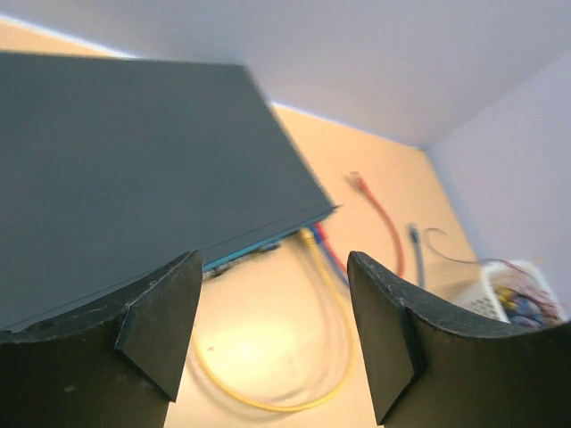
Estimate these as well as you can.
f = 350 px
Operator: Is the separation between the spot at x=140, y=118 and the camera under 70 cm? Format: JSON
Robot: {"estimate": true}
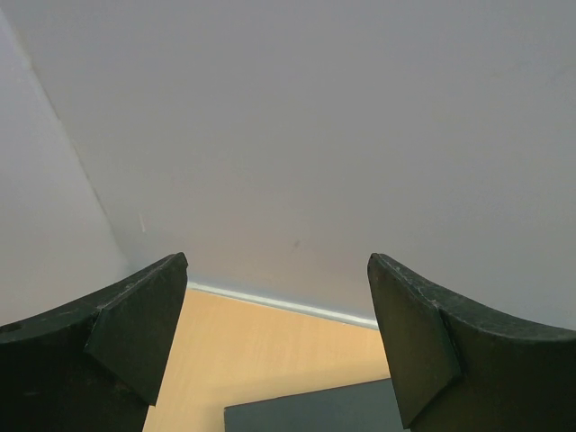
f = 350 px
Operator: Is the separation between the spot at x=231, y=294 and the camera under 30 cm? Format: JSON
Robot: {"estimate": false}
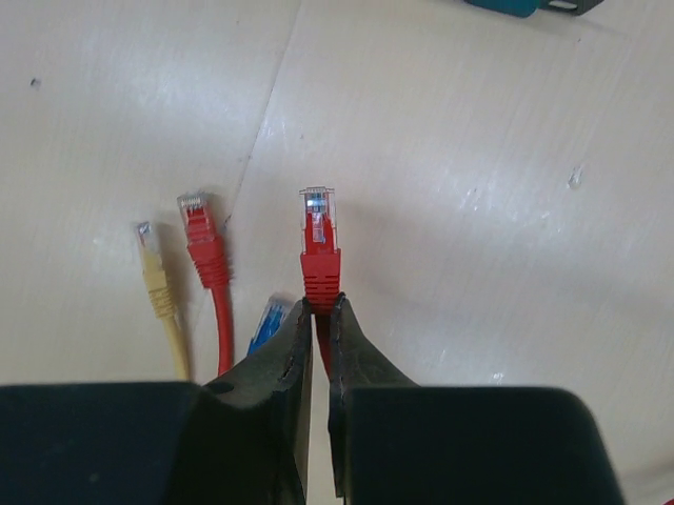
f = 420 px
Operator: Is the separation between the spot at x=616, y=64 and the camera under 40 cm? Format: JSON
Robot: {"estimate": true}
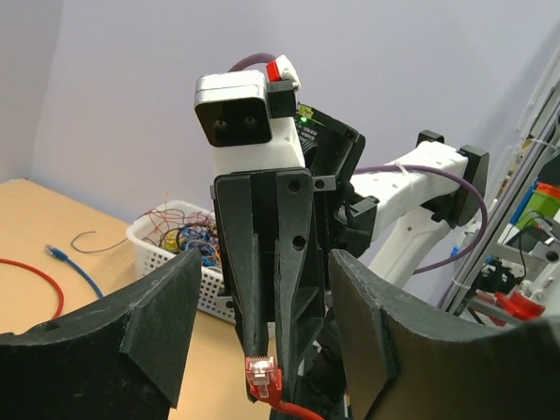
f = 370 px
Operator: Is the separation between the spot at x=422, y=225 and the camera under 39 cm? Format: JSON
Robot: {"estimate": false}
